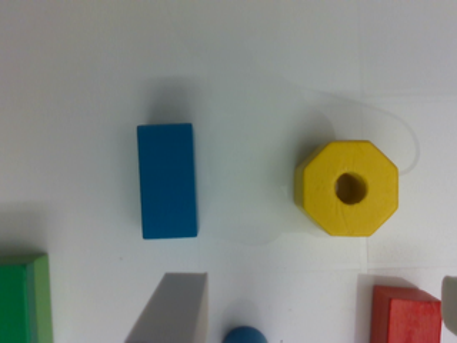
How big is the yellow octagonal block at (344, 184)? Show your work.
Real size ≈ 4.9 cm
Edges: (314, 153), (382, 222)
Size in the image = √((382 - 314)² + (222 - 153)²) = 97 px
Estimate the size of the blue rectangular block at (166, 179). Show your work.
Real size ≈ 5.9 cm
Edges: (164, 124), (170, 237)
Size in the image = √((170 - 164)² + (237 - 124)²) = 113 px
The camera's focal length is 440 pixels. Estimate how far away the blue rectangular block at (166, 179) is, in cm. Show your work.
Depth = focal length · real size / size in the image = 440 · 5.9 / 113 = 23.0 cm
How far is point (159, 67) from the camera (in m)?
0.255
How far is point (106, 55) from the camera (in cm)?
25.5
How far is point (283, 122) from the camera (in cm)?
25.4
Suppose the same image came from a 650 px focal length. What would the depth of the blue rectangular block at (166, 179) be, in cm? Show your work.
Depth = focal length · real size / size in the image = 650 · 5.9 / 113 = 33.9 cm
